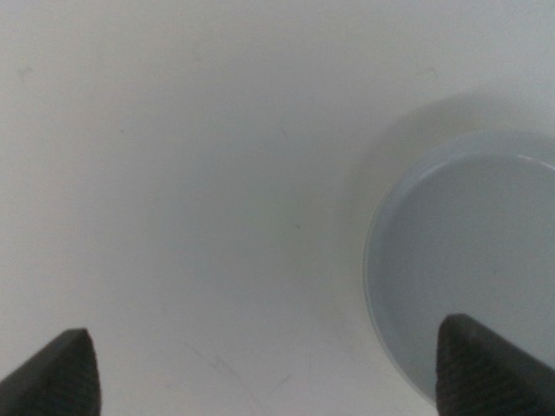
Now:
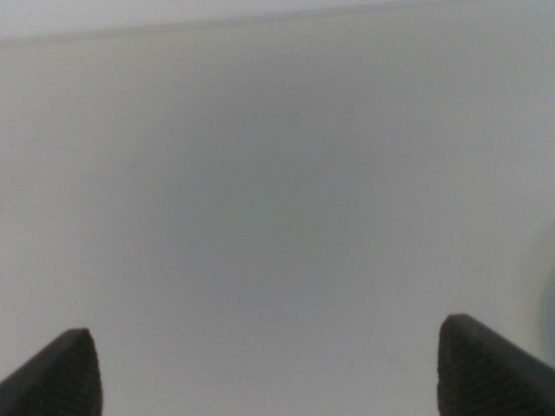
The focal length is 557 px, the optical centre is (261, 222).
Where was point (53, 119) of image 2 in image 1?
out of view
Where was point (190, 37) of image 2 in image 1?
out of view
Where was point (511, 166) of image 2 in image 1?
[309, 73]
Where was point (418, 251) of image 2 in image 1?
[215, 216]
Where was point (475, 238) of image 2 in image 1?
[278, 183]
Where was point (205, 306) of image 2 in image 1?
out of view
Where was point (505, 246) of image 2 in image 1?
[313, 184]
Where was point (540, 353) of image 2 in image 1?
[364, 308]
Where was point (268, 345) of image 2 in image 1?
hidden
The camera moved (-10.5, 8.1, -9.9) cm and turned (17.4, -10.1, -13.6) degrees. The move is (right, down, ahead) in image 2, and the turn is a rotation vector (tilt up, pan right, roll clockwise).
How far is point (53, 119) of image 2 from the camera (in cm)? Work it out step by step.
In image 1: out of view, so can't triangulate
Estimated depth ≈ 52.5 cm
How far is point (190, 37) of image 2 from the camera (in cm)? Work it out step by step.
In image 1: out of view, so can't triangulate
Estimated depth ≈ 56.5 cm
